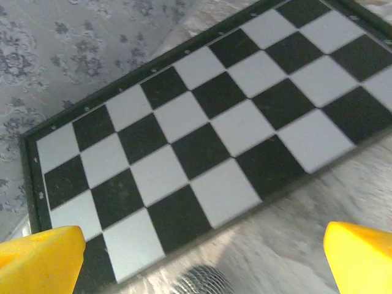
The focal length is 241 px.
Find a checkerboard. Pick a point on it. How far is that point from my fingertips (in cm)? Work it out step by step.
Where the fingertips would meet: pixel (202, 237), depth ≈ 9.3 cm
Checkerboard: pixel (202, 134), depth ≈ 20.6 cm
Forward = object depth − fingertip depth = 20.6 − 9.3 = 11.3 cm
Right of the fingertips ≈ 0.2 cm
Down from the fingertips ≈ -4.6 cm
Distance = √(forward² + right² + down²) = √(11.3² + 0.2² + (-4.6)²) = 12.2 cm
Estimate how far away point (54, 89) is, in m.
0.27
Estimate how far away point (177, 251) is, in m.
0.17
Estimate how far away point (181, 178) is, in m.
0.19
